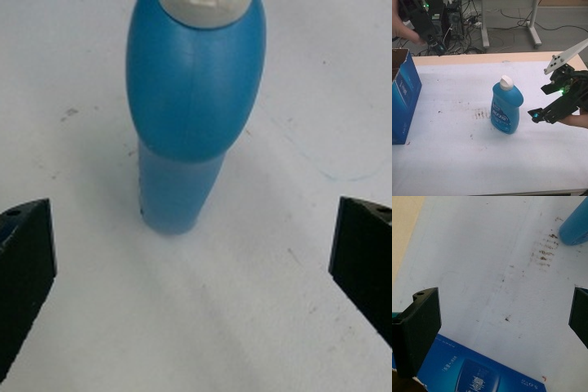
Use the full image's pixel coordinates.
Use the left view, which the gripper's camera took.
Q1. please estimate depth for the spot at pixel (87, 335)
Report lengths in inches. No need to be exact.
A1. 10 in

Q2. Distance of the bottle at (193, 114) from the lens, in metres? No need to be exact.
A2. 0.13 m

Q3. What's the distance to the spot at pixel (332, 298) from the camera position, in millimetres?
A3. 271 mm

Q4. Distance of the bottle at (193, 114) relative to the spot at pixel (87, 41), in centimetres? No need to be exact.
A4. 24 cm

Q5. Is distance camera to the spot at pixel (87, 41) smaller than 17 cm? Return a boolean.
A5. false

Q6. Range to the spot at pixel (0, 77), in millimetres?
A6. 297 mm

